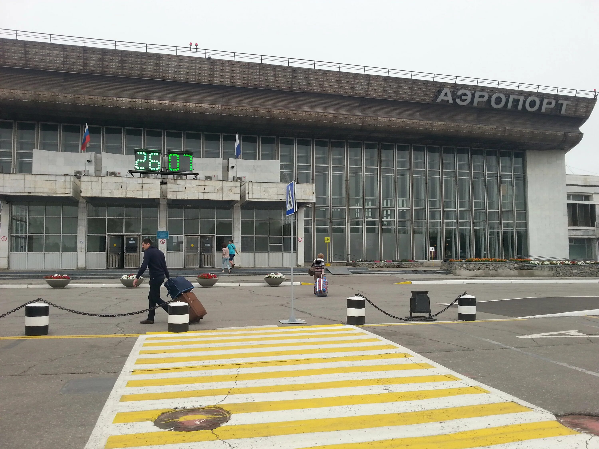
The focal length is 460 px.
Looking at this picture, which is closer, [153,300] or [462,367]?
[462,367]

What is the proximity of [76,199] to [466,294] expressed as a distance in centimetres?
2910

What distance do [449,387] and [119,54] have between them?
3685 centimetres

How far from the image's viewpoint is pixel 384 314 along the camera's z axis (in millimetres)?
13875

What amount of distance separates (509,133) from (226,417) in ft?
151

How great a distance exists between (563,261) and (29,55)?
148 ft

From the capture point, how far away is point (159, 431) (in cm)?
482

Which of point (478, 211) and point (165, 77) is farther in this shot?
point (478, 211)

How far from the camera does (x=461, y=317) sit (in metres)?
13.0

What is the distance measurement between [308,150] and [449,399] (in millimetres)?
38414

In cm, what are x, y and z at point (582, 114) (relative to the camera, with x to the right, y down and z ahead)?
(2813, -1099, 4603)

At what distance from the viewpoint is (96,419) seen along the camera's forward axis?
5.18 metres

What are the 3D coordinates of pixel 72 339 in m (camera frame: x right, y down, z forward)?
(-4.80, 2.44, 9.80)

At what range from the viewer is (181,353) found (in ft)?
27.8

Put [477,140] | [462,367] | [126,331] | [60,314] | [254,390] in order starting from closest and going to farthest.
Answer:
1. [254,390]
2. [462,367]
3. [126,331]
4. [60,314]
5. [477,140]

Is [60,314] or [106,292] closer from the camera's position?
[60,314]

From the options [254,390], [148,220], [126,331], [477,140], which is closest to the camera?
[254,390]

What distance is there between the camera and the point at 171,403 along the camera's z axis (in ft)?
18.9

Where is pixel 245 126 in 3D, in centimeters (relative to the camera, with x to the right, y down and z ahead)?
(-462, -840, 3947)

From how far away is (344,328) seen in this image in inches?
444

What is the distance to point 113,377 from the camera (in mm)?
6957

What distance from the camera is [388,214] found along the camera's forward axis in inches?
1769

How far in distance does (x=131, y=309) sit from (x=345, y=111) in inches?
1221
